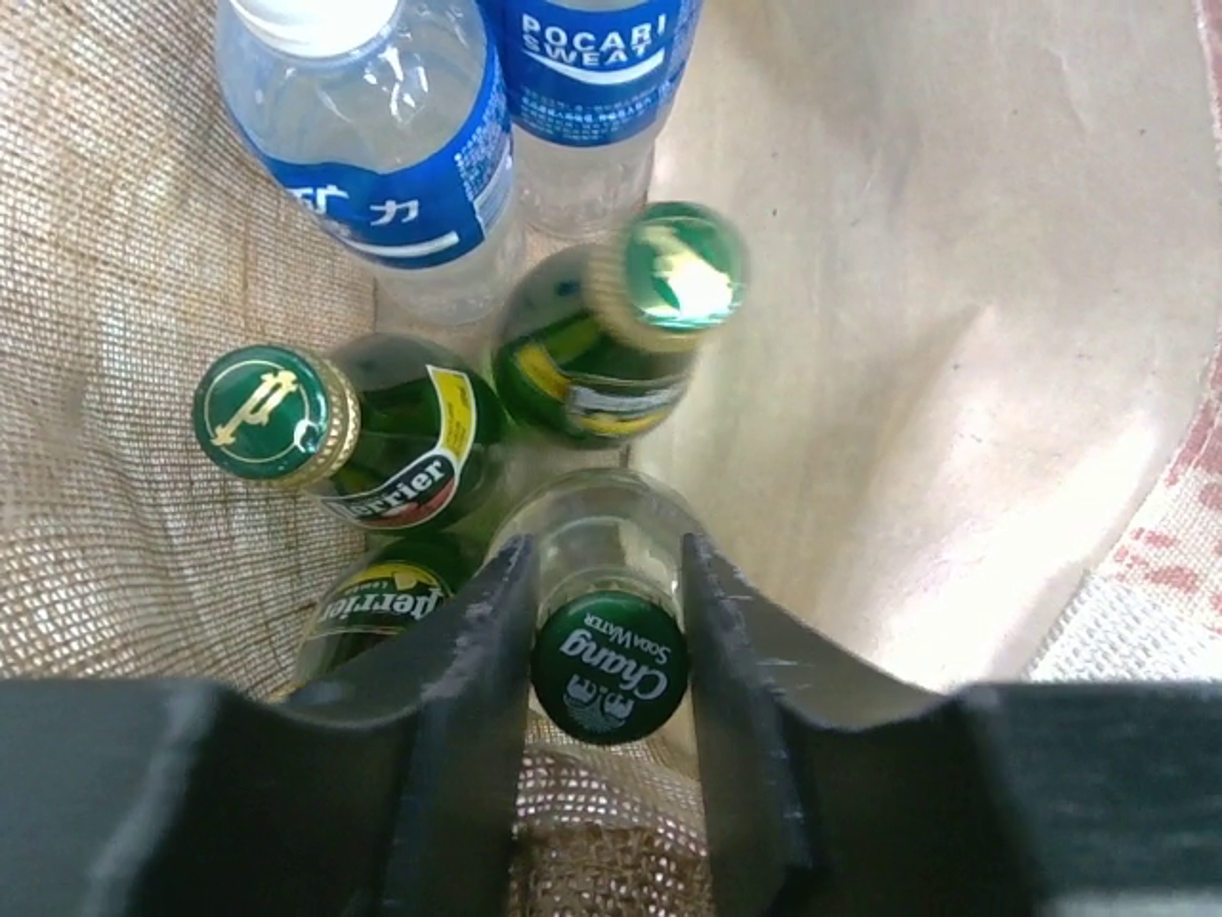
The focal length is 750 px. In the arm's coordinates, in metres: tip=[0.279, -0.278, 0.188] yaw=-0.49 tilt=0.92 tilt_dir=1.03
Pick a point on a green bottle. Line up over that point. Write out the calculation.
Green bottle: pixel (384, 428)
Spot straight below the gripper: (608, 552)
Offset right in the picture ≈ -0.053 m
Offset up in the picture ≈ 0.029 m
Picture right, in the arm's axes = (cos(yaw), sin(yaw)) = (cos(-0.49), sin(-0.49)) = (0.882, -0.471)
Picture up, in the arm's axes = (-sin(yaw), cos(yaw)) = (0.471, 0.882)
Move = offset right * picture right + offset up * picture up = -0.053 * (0.882, -0.471) + 0.029 * (0.471, 0.882) = (-0.033, 0.051) m
New position = tip + move = (0.279, -0.278) + (-0.033, 0.051) = (0.246, -0.227) m
Distance to move = sqrt((-0.033)^2 + 0.051^2) = 0.061 m
Lined up already (within 0.02 m)? 0.061 >= 0.02, so no
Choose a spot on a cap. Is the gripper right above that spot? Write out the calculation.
Cap: pixel (608, 663)
Spot straight below the gripper: (608, 552)
Offset right in the picture ≈ -0.001 m
Offset up in the picture ≈ -0.017 m
Picture right, in the arm's axes = (cos(yaw), sin(yaw)) = (cos(-0.49), sin(-0.49)) = (0.882, -0.471)
Picture up, in the arm's axes = (-sin(yaw), cos(yaw)) = (0.471, 0.882)
Move = offset right * picture right + offset up * picture up = -0.001 * (0.882, -0.471) + (-0.017) * (0.471, 0.882) = (-0.009, -0.015) m
New position = tip + move = (0.279, -0.278) + (-0.009, -0.015) = (0.270, -0.293) m
Distance to move = sqrt((-0.009)^2 + (-0.015)^2) = 0.017 m
Lined up (within 0.02 m)? 0.017 < 0.02, so yes
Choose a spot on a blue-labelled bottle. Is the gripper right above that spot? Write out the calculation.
Blue-labelled bottle: pixel (371, 106)
Spot straight below the gripper: (608, 552)
Offset right in the picture ≈ -0.048 m
Offset up in the picture ≈ 0.091 m
Picture right, in the arm's axes = (cos(yaw), sin(yaw)) = (cos(-0.49), sin(-0.49)) = (0.882, -0.471)
Picture up, in the arm's axes = (-sin(yaw), cos(yaw)) = (0.471, 0.882)
Move = offset right * picture right + offset up * picture up = -0.048 * (0.882, -0.471) + 0.091 * (0.471, 0.882) = (0.001, 0.103) m
New position = tip + move = (0.279, -0.278) + (0.001, 0.103) = (0.280, -0.175) m
Distance to move = sqrt(0.001^2 + 0.103^2) = 0.103 m
Lined up (within 0.02 m)? 0.103 >= 0.02, so no
